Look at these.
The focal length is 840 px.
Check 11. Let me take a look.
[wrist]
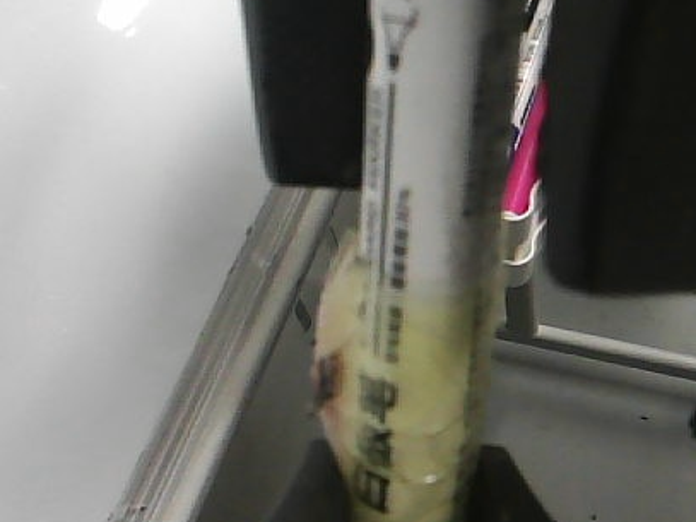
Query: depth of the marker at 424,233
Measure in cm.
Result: 8.3 centimetres, roughly.
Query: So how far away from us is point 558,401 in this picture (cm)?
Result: Roughly 101.2 centimetres.
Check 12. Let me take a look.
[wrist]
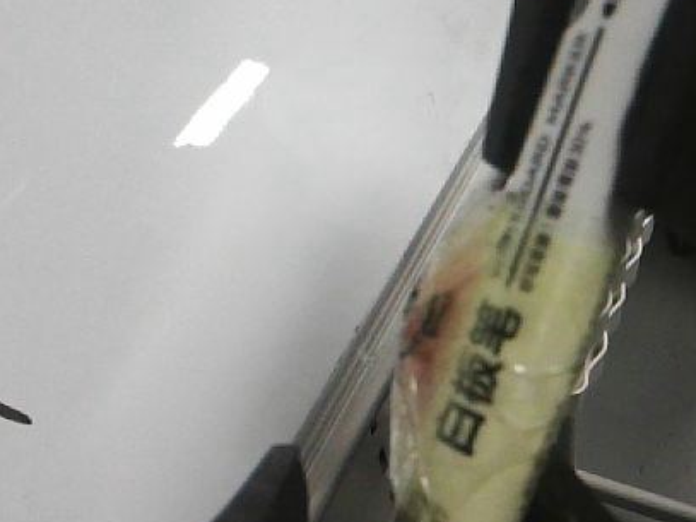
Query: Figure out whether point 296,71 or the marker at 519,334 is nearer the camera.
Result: The marker at 519,334 is the nearer one.
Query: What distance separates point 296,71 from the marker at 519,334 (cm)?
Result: I get 19.4 centimetres.
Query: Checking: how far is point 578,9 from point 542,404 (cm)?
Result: About 4.7 centimetres.
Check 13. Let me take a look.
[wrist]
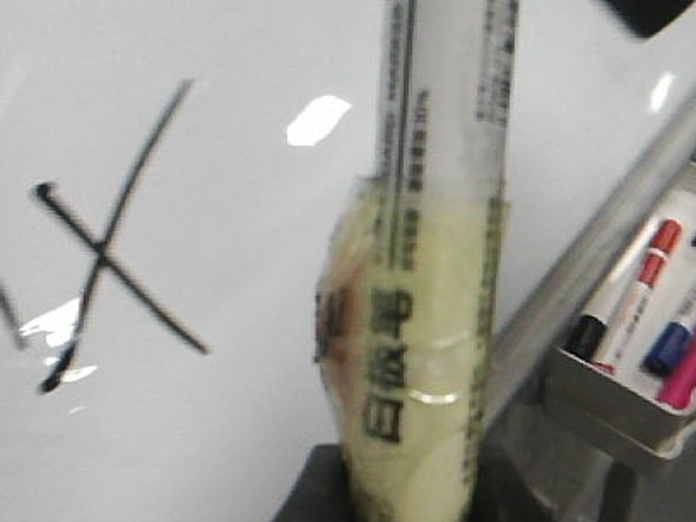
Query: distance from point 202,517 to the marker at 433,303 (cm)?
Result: roughly 14.3 centimetres
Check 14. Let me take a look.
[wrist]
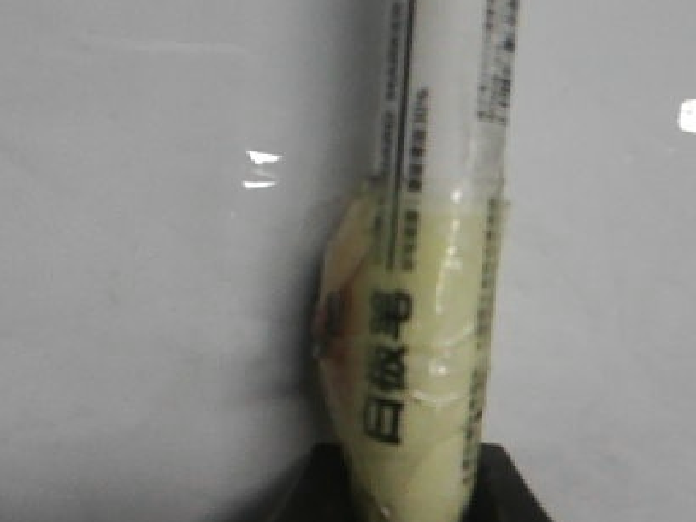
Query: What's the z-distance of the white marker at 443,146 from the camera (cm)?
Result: Its depth is about 8.8 centimetres.
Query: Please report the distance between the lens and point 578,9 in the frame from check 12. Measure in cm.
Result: 9.8 centimetres from the camera.
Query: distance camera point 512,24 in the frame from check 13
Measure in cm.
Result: I'd estimate 8.5 centimetres.
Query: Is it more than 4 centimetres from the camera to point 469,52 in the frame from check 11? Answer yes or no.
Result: yes
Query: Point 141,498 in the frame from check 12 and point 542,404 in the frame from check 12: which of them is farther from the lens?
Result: Point 141,498 in the frame from check 12, by depth.
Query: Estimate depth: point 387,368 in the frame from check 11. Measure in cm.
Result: Around 9.0 centimetres.
